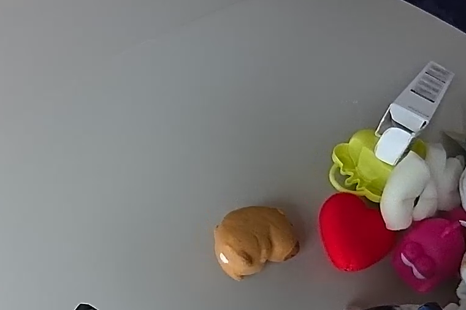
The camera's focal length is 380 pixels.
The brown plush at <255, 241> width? 43 millimeters.
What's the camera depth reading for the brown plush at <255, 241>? 193 millimeters.
